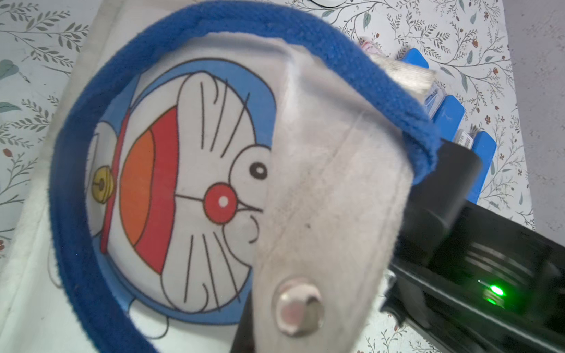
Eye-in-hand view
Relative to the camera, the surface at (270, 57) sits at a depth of 0.102 m.
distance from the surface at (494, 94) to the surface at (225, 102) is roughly 0.627 m
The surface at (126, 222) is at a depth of 0.119 m.
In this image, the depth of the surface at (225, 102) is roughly 0.109 m.
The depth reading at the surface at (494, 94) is 0.503 m.
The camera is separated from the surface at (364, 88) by 0.080 m.
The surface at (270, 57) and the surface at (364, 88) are 0.046 m apart.
